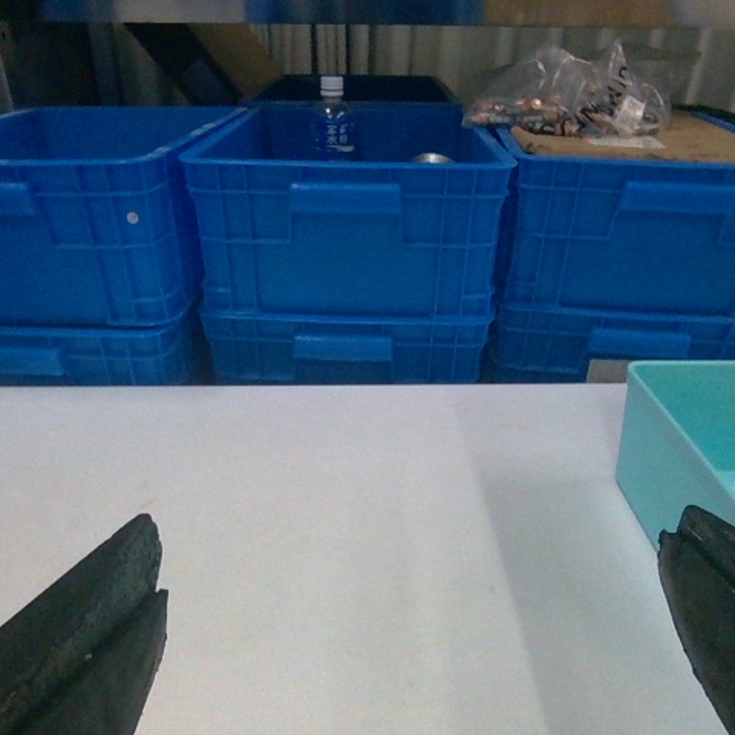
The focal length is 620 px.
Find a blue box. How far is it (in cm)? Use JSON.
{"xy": [389, 236], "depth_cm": 59.5}
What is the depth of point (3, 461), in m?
0.513
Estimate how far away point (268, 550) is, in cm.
42.8
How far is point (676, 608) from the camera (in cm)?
10.0
